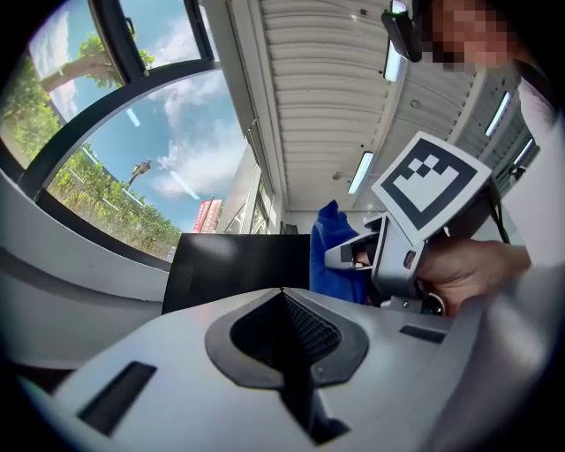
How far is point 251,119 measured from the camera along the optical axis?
1538 mm

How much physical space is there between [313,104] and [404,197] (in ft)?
8.386

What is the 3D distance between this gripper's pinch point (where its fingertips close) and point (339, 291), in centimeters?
7.6

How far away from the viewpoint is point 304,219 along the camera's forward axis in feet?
13.023

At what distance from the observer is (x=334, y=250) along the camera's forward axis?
0.508 ft

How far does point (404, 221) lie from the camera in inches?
2.74

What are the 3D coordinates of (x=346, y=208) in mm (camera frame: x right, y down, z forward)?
(2055, -493, 3925)

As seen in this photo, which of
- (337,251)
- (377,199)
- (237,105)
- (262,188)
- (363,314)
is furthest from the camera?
(377,199)

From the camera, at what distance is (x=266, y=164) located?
2453mm

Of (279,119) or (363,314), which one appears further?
(279,119)

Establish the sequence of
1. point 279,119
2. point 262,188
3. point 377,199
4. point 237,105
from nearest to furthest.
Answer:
point 237,105 < point 279,119 < point 262,188 < point 377,199

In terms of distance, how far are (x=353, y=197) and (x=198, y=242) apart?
3932mm

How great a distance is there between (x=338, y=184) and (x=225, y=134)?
2.893 metres

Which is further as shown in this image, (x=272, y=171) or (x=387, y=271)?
(x=272, y=171)

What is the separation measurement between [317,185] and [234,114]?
2.661 meters

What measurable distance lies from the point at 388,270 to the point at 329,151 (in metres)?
2.990

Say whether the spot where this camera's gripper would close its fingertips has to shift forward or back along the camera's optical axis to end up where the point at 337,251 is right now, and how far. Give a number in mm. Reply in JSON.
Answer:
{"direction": "forward", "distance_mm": 36}

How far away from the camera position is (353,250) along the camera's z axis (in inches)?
4.90

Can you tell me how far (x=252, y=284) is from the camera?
0.203 metres

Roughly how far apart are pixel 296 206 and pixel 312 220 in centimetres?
65.7

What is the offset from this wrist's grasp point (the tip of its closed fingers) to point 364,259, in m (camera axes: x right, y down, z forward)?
(0.072, -0.020, 0.005)

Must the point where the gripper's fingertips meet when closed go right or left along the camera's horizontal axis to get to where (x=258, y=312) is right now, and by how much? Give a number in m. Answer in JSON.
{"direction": "left", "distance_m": 0.023}

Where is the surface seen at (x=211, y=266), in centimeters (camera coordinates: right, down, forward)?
(-12.8, 7.7, 22.6)

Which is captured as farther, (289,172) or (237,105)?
(289,172)

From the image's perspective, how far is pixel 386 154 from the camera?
2.173 metres

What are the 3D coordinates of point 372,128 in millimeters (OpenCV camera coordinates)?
(1677, -1768, 1862)

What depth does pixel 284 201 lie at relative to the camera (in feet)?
12.192
